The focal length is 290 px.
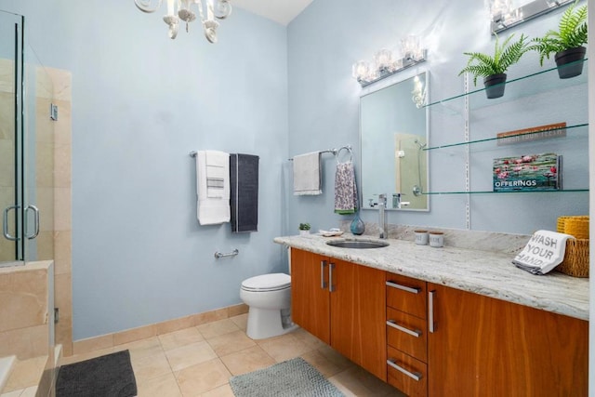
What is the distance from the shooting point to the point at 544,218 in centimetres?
133

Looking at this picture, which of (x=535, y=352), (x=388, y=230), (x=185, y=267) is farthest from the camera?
(x=185, y=267)

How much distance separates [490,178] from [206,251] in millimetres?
2216

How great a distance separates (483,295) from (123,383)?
2.01 m

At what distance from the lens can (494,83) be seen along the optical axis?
55.6 inches

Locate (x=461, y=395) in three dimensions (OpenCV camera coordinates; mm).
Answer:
(611, 733, 1062)

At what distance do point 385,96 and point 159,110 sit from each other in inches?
71.6

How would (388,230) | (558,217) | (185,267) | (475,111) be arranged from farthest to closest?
(185,267) → (388,230) → (475,111) → (558,217)

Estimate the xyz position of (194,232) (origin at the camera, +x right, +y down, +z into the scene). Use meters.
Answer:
(-0.91, 0.31, 2.54)

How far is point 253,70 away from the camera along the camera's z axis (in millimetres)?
2873

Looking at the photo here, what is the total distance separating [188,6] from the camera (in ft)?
5.12

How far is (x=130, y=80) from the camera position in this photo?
2.27m

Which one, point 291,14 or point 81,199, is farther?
point 291,14

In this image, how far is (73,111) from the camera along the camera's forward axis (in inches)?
81.4

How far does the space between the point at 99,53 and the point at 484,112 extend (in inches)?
104

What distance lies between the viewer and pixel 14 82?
5.32ft

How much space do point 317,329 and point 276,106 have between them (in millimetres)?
2195

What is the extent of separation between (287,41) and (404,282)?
9.28ft

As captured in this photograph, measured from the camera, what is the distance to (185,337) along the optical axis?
2.32m

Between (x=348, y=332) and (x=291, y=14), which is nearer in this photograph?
(x=348, y=332)

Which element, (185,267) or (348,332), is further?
(185,267)

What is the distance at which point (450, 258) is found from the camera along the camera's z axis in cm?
136

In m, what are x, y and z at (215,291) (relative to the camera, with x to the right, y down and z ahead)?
(-0.76, 0.86, 2.63)
